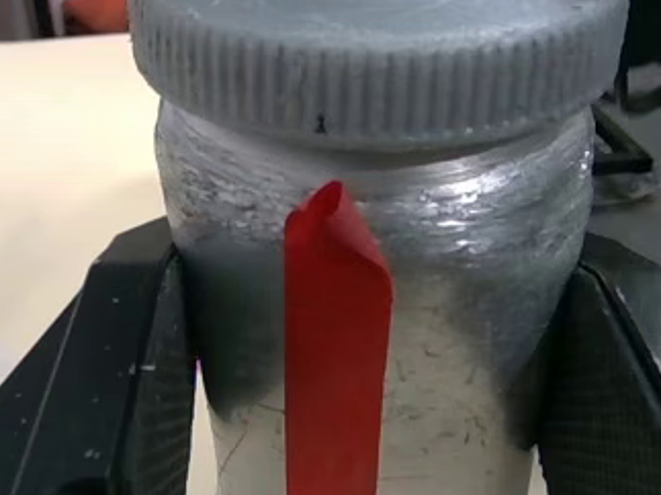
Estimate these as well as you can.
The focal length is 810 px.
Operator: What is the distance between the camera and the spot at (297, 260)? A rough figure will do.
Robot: Roughly 3 in.
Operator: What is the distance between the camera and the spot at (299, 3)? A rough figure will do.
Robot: Roughly 3 in.
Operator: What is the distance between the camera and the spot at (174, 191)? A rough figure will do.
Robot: Roughly 3 in.
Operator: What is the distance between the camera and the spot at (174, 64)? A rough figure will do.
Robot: Roughly 3 in.
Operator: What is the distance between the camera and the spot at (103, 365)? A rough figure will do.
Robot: Roughly 3 in.
